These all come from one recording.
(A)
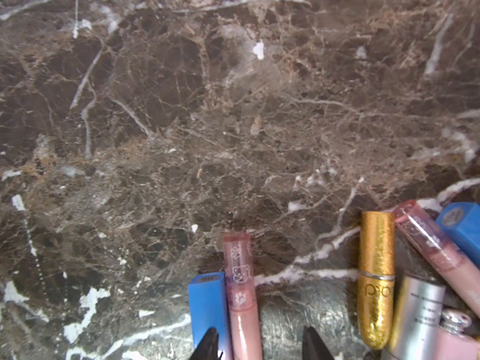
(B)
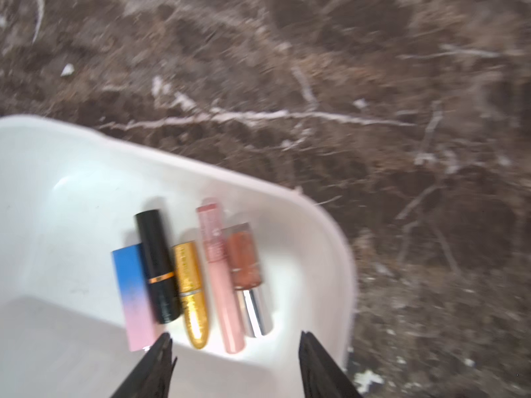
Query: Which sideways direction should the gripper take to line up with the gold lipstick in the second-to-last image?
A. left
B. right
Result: B. right
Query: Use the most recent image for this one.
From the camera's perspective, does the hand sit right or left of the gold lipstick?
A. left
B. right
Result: B. right
